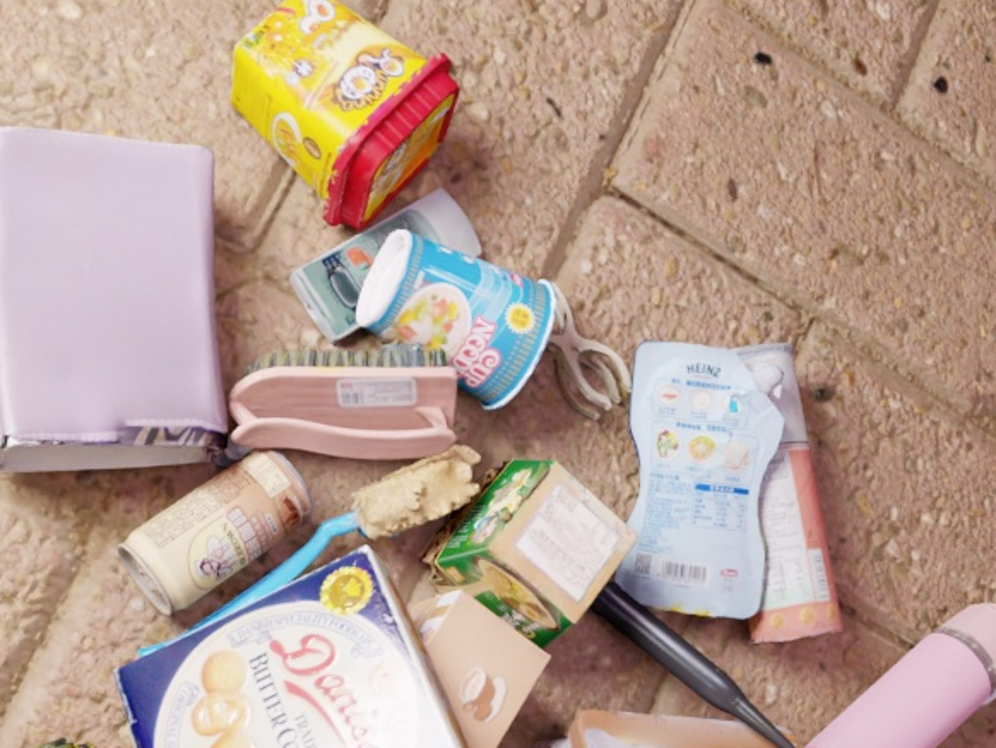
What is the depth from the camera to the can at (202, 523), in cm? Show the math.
Edges: (137, 587), (299, 472)
Real size parallel to the image plane: about 12.7 cm
Size in pixels = sqrt((299 - 137)^2 + (587 - 472)^2) = 199 px
Focal length: about 1570 px
Distance = focal length * real size / size in pixels = 1570 * 12.7 / 199 = 100.2 cm
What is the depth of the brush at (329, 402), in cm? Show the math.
Edges: (228, 407), (456, 397)
Real size parallel to the image plane: about 14.7 cm
Size in pixels = sqrt((456 - 228)^2 + (407 - 397)^2) = 228 px
Distance = focal length * real size / size in pixels = 1570 * 14.7 / 228 = 101.2 cm
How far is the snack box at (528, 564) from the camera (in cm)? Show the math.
Edges: (579, 480), (483, 605)
Real size parallel to the image plane: about 10.6 cm
Size in pixels = sqrt((579 - 483)^2 + (605 - 480)^2) = 158 px
Distance = focal length * real size / size in pixels = 1570 * 10.6 / 158 = 105.3 cm
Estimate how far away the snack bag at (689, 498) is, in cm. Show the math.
Edges: (712, 347), (691, 615)
Real size parallel to the image plane: about 19.2 cm
Size in pixels = sqrt((712 - 691)^2 + (615 - 347)^2) = 269 px
Distance = focal length * real size / size in pixels = 1570 * 19.2 / 269 = 112.1 cm
